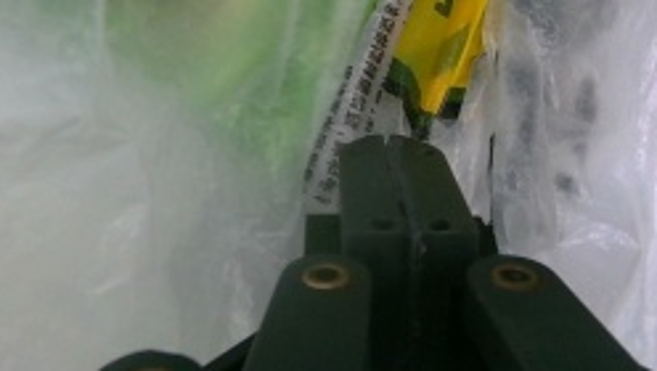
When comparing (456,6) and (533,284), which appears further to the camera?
(456,6)

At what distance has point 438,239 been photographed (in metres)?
0.07

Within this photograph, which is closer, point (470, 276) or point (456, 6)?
point (470, 276)

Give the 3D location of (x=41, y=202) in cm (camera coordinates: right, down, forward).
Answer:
(-4.8, 0.3, 9.6)

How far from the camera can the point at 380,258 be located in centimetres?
7.6

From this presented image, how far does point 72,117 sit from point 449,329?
70 mm

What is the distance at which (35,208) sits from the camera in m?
0.10

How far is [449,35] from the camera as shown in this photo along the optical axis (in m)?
0.10

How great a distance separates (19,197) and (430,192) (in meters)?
0.07

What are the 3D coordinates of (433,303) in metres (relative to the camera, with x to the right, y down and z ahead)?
(0.014, 0.015, 0.077)

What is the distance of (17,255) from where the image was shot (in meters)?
0.09

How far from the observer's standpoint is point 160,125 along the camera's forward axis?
10.0 cm

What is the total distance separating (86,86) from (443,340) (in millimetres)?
72

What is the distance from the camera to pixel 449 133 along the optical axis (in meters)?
0.10

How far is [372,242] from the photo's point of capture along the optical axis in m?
0.08

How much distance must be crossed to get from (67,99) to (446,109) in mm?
66

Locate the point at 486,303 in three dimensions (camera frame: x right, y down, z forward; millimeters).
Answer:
(18, 13, 65)

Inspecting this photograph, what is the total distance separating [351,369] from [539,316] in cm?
2.1

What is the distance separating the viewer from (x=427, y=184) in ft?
0.28

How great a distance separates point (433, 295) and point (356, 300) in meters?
0.01

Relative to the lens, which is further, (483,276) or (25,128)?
(25,128)
